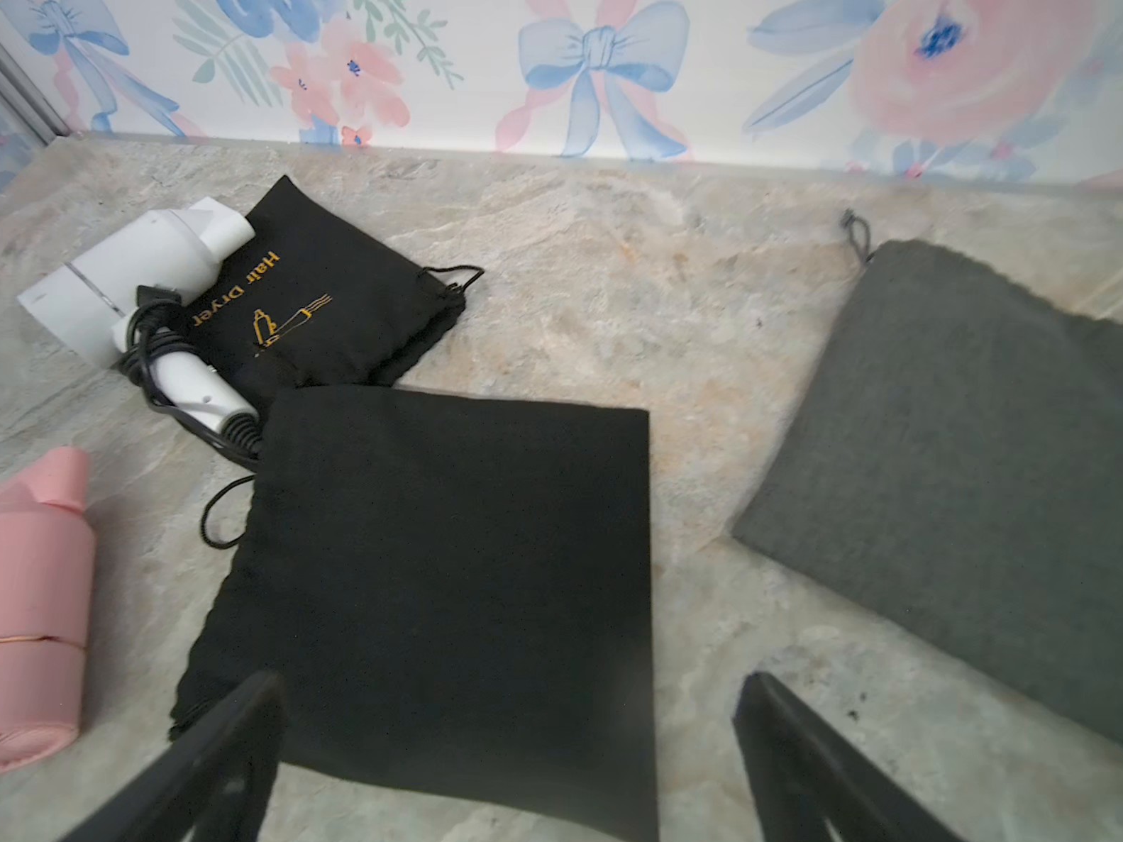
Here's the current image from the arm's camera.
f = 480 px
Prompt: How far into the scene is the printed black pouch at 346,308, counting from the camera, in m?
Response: I'd estimate 0.405 m.

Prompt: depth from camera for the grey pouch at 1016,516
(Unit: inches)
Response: 10.7 in or so.

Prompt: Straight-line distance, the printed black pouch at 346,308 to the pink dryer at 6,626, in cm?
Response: Close to 27.5 cm.

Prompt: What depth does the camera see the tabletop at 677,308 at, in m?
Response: About 0.394 m from the camera.

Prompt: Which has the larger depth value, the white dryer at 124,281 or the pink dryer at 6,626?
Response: The white dryer is further.

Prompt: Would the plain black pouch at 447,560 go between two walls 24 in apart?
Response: yes

